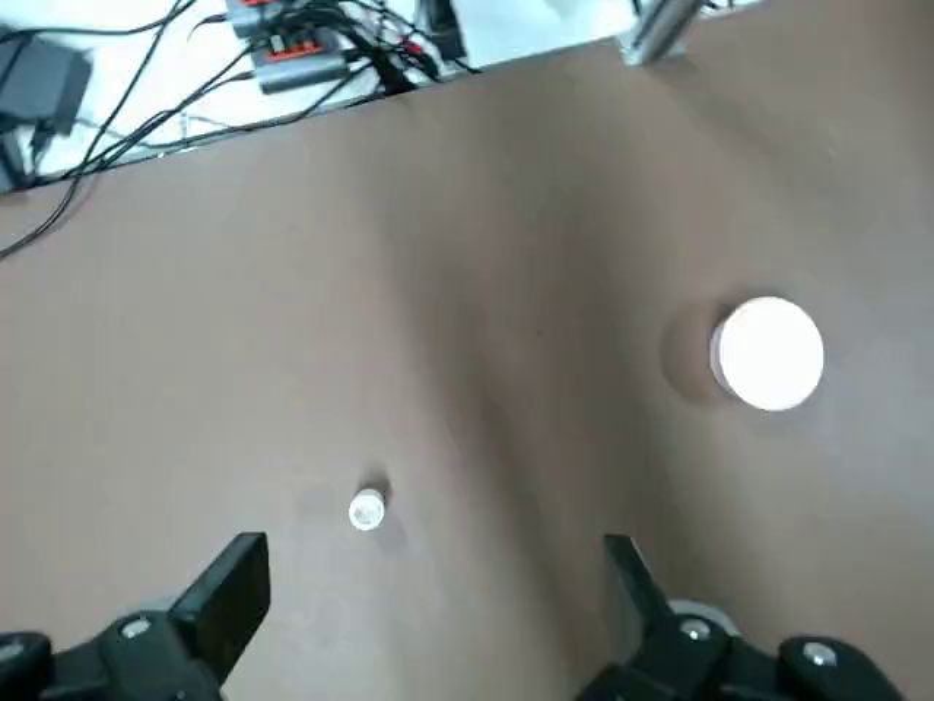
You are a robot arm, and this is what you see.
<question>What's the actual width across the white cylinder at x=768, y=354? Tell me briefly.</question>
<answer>Somewhere near 12.2 cm.</answer>
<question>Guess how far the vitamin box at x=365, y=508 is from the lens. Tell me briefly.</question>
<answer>Depth: 54.9 cm.</answer>
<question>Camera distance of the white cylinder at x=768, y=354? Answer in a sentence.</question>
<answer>It's 60.4 cm away.</answer>
